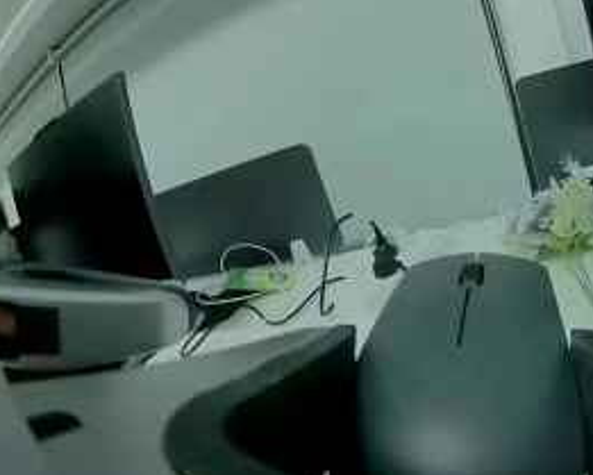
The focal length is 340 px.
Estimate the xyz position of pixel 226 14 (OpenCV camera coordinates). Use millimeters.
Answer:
(-261, -636, 974)

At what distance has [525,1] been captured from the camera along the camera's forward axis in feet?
1.398

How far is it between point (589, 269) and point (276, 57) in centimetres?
93.5

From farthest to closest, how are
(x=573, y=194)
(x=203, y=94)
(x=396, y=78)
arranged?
1. (x=203, y=94)
2. (x=396, y=78)
3. (x=573, y=194)

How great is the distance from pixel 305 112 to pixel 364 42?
256mm

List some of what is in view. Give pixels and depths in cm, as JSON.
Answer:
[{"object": "black computer mouse", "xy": [466, 382], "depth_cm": 7.4}]

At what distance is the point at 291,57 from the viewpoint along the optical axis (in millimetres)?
916

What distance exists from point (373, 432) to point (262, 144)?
1037 millimetres

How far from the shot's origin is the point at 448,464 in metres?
0.066

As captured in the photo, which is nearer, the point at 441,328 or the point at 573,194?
the point at 441,328

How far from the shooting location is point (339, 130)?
0.924 meters

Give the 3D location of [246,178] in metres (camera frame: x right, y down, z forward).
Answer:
(-0.109, -0.123, 0.783)

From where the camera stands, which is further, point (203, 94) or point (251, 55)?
point (203, 94)

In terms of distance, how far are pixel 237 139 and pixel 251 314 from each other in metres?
0.620

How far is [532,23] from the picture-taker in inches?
17.14

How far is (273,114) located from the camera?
3.302ft

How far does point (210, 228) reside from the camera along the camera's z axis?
34.86 inches

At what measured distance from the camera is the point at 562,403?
0.214 ft
